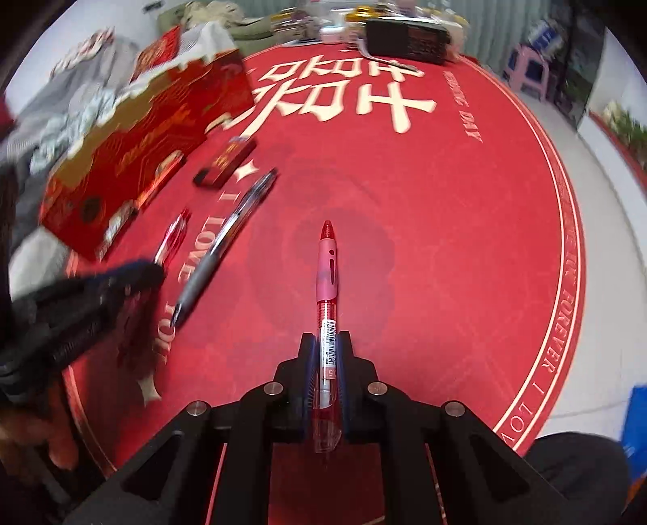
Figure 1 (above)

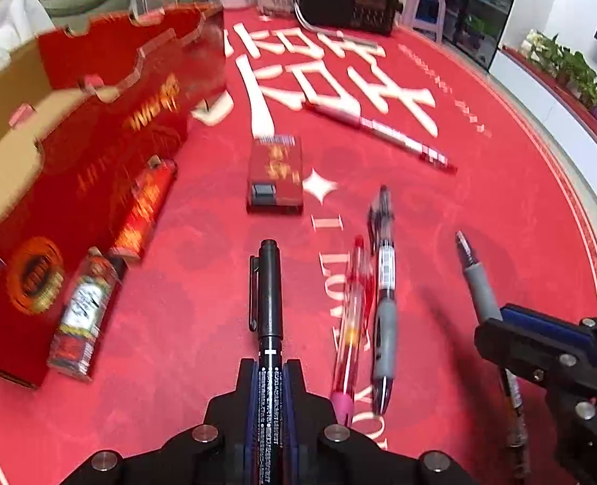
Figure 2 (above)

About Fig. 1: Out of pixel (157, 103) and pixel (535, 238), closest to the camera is pixel (535, 238).
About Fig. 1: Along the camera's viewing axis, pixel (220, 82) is 20.5 cm out.
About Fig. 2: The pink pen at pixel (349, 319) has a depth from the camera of 15.3 cm.
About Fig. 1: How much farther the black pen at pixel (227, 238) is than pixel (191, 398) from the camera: 3.7 cm.
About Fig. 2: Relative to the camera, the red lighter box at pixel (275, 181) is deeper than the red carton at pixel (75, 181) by 7.2 cm.
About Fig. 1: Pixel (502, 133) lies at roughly 19.9 cm from the camera.
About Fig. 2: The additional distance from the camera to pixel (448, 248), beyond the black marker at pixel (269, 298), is 6.3 cm.
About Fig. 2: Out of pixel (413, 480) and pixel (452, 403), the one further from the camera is pixel (452, 403).
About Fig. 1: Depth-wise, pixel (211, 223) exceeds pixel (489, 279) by 4.5 cm.
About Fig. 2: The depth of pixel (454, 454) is 12.2 cm.
